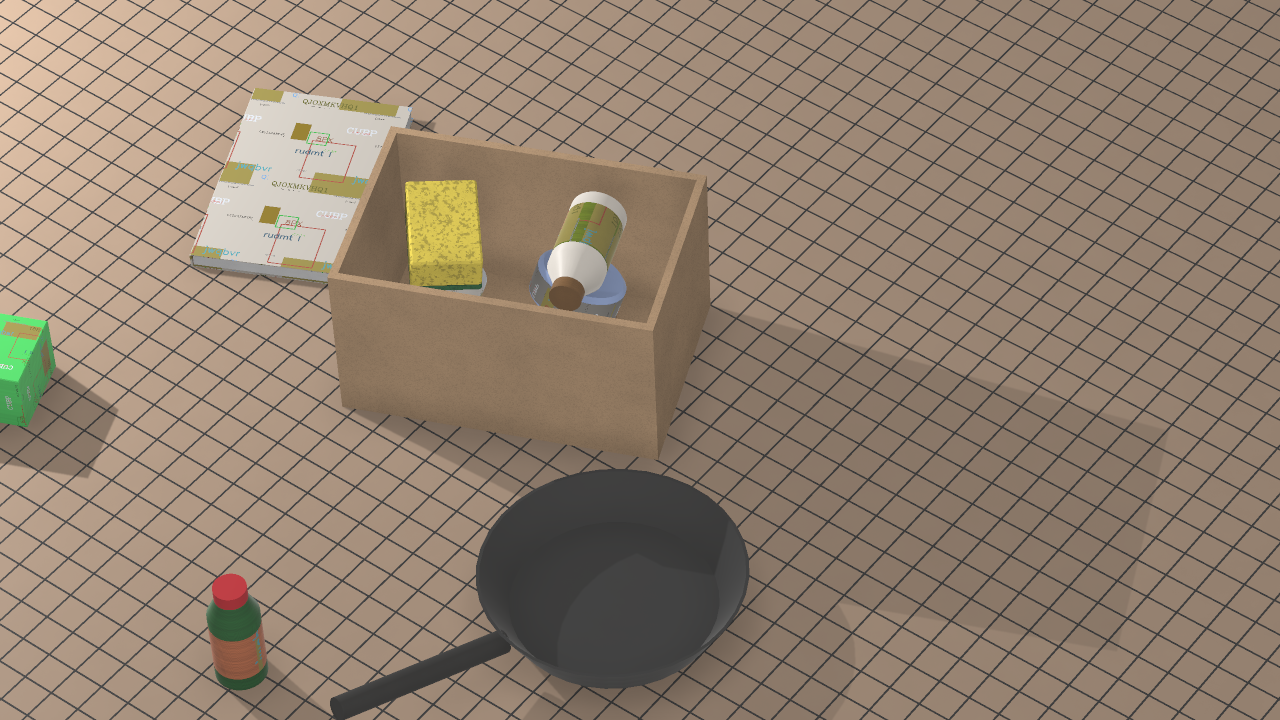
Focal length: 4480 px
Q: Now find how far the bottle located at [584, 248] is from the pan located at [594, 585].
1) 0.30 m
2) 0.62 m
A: 1) 0.30 m
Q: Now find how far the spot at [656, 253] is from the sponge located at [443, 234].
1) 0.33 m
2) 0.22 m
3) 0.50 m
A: 2) 0.22 m
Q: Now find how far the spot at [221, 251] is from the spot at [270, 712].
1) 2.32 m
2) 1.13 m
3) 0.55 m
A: 3) 0.55 m
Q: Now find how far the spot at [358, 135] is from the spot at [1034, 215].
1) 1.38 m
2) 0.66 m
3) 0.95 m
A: 2) 0.66 m
